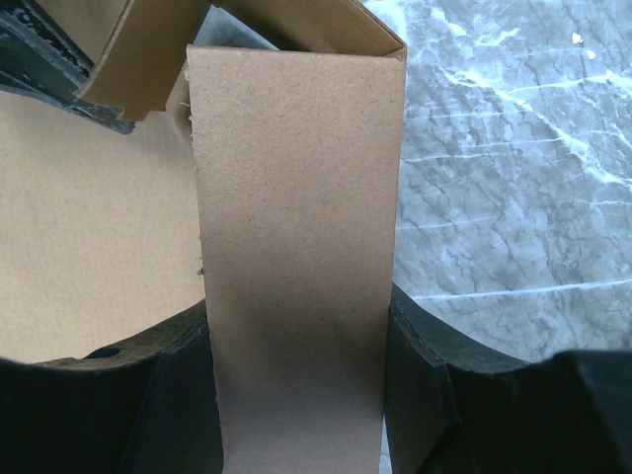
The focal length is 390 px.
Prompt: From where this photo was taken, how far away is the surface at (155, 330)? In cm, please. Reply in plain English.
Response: The surface at (155, 330) appears at a camera distance of 9.1 cm.

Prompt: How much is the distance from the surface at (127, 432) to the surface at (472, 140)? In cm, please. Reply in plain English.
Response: The segment joining the surface at (127, 432) and the surface at (472, 140) has a length of 18.0 cm.

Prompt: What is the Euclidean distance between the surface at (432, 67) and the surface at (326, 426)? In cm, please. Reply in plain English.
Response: Between the surface at (432, 67) and the surface at (326, 426), the distance is 15.6 cm.

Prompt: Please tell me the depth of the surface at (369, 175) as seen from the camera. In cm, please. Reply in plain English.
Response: The surface at (369, 175) sits 9.5 cm from the camera.

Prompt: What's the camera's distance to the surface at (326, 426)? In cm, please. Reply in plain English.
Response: The depth of the surface at (326, 426) is 11.6 cm.

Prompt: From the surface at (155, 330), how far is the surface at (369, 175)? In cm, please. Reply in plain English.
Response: The distance separating the surface at (155, 330) and the surface at (369, 175) is roughly 6.3 cm.

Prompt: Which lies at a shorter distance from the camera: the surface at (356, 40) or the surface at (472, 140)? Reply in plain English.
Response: When the surface at (356, 40) and the surface at (472, 140) are compared by distance to the camera, the closer is the surface at (356, 40).

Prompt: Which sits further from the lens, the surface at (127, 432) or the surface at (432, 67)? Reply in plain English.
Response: As for the surface at (432, 67) and the surface at (127, 432), the farther away is the surface at (432, 67).

